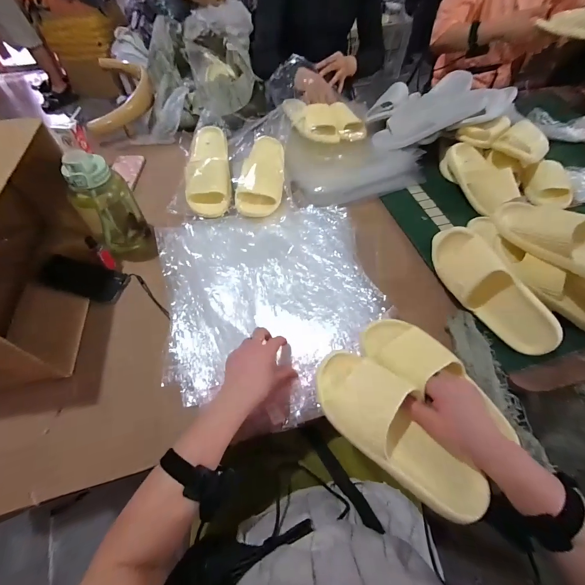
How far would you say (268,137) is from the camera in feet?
2.527

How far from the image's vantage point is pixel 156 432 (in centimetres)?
68.7

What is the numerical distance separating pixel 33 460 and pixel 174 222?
1.717 feet

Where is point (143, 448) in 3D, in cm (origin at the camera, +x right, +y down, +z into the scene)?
(-32.6, 34.1, 66.0)

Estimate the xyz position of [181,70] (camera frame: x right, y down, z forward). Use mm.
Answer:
(-447, -897, 1219)

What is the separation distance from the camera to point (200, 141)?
30.18 inches

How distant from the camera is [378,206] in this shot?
796 millimetres

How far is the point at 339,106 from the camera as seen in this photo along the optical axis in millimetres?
886

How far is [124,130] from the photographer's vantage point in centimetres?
100.7

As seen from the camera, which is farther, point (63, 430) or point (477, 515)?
point (63, 430)

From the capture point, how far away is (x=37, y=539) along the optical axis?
96.1 centimetres

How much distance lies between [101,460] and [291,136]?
2.849ft

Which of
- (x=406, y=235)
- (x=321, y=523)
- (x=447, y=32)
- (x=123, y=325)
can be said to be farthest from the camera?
(x=447, y=32)

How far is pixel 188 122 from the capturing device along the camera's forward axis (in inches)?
39.00

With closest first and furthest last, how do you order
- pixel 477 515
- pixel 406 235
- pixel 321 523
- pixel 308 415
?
pixel 477 515
pixel 321 523
pixel 308 415
pixel 406 235

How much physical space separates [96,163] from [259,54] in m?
0.881

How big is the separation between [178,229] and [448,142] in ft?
2.718

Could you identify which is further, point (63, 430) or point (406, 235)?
point (406, 235)

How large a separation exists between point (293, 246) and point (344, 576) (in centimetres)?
52.9

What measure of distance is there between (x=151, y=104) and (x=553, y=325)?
132.5 centimetres

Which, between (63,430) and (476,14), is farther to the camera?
(476,14)

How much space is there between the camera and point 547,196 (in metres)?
0.824

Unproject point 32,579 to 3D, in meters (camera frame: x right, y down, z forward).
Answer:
(-0.801, 0.885, 0.930)
